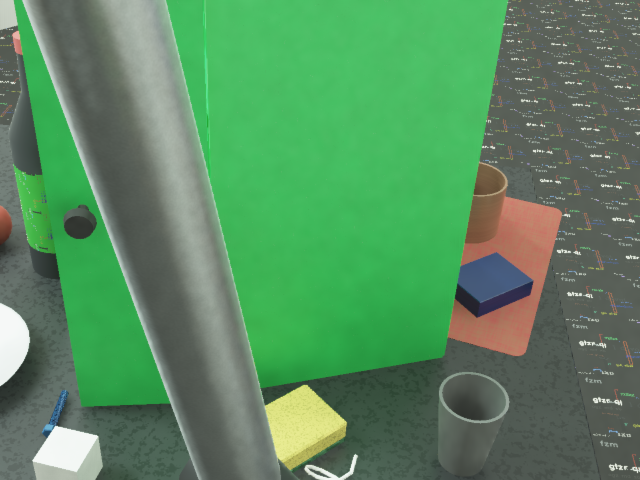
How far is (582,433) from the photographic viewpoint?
883 mm

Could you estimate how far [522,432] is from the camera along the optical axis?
0.881 metres

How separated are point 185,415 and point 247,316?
0.307 m

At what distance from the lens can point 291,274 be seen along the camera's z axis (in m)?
0.834

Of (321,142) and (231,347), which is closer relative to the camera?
(231,347)

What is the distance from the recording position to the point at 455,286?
2.985 feet

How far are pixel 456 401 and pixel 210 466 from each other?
0.332 m

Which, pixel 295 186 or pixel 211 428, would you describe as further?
pixel 295 186

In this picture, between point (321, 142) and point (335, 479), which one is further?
point (335, 479)

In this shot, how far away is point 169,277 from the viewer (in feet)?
1.487

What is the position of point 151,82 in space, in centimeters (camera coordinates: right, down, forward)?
(-7.5, -7.0, 38.1)

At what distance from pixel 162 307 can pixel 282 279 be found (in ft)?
1.206

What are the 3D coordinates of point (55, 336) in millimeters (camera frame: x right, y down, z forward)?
(-300, 109, 965)

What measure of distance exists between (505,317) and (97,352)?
48.3 cm

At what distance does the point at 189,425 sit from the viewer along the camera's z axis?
21.75 inches

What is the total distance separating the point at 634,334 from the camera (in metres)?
2.355

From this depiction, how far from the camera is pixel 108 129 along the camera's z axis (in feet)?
1.275
